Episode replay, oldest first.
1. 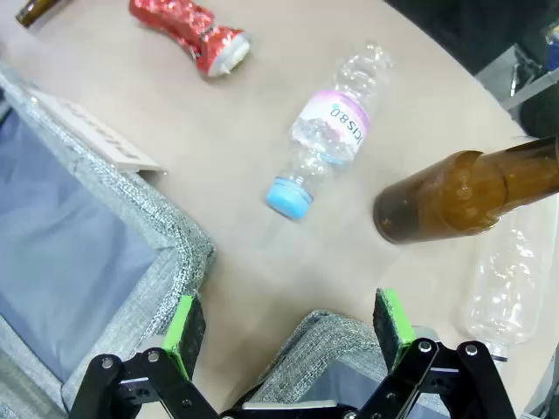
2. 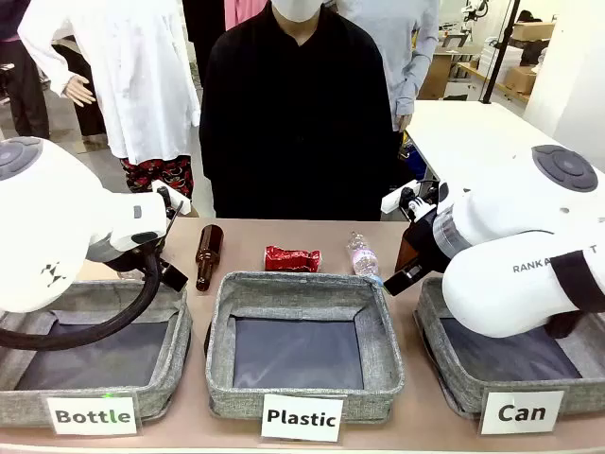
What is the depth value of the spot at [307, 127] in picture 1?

22.5 centimetres

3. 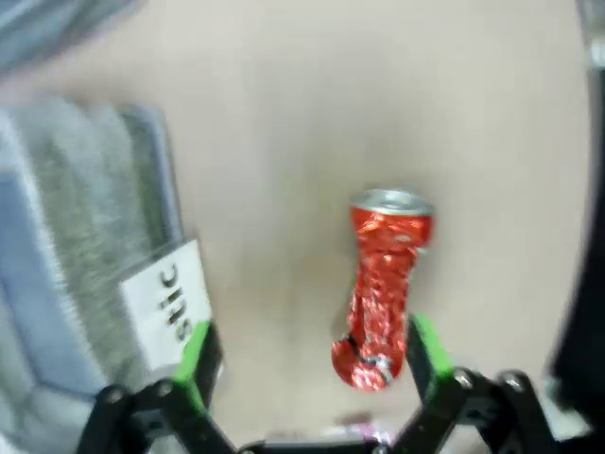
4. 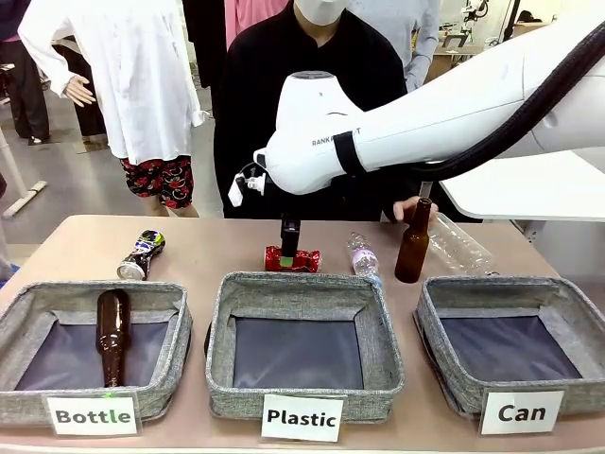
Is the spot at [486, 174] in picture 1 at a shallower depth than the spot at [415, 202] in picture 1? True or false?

true

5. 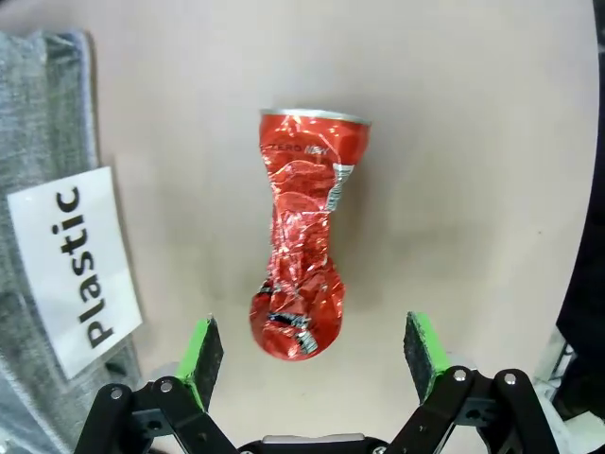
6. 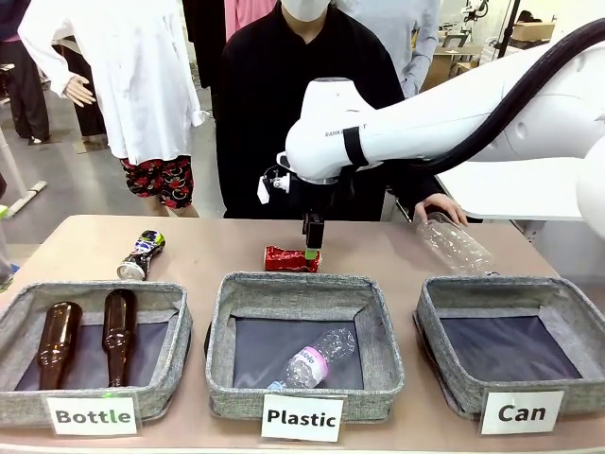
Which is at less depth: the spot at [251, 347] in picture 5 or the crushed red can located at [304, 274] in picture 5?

the crushed red can located at [304, 274] in picture 5

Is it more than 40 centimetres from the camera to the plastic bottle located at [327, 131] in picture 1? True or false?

false

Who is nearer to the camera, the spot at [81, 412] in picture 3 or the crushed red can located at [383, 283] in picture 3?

the crushed red can located at [383, 283] in picture 3

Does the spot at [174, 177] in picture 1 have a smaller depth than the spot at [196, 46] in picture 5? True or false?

false

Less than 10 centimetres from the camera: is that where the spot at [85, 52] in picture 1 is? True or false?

false

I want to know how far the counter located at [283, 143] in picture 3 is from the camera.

20.7 centimetres

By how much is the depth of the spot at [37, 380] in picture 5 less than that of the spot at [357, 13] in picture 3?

5.6 centimetres

